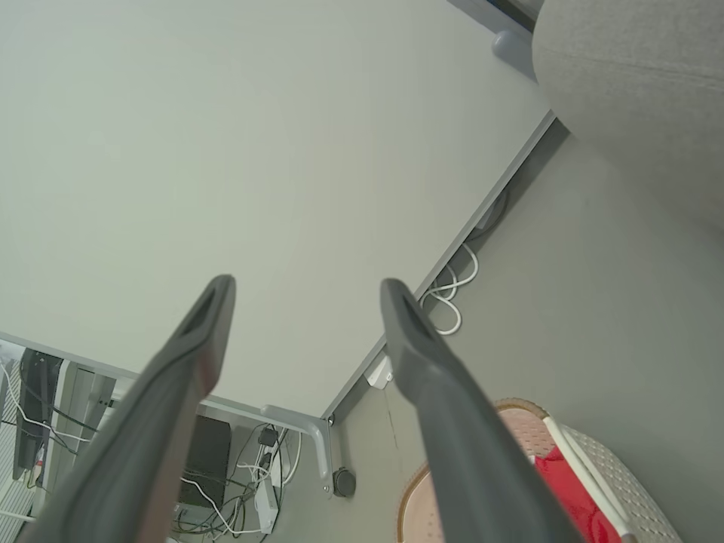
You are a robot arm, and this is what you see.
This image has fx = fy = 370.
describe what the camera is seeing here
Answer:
Two grey gripper fingers in front of a big white panel on a wheeled frame, with a basket holding something red on the grey floor and a tangle of cables at lower left.
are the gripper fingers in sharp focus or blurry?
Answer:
blurry
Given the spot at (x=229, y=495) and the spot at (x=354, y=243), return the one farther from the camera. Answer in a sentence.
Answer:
Of the spot at (x=229, y=495) and the spot at (x=354, y=243), the camera is farther from the spot at (x=229, y=495).
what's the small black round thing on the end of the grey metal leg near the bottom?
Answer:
a caster wheel
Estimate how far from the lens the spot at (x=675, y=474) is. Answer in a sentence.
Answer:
The range from the camera to the spot at (x=675, y=474) is 43.3 centimetres.
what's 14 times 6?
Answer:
84
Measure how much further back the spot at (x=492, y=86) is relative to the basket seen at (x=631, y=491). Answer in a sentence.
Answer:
Seen from the camera, the spot at (x=492, y=86) lies further off than the basket seen at (x=631, y=491) by about 27.7 centimetres.
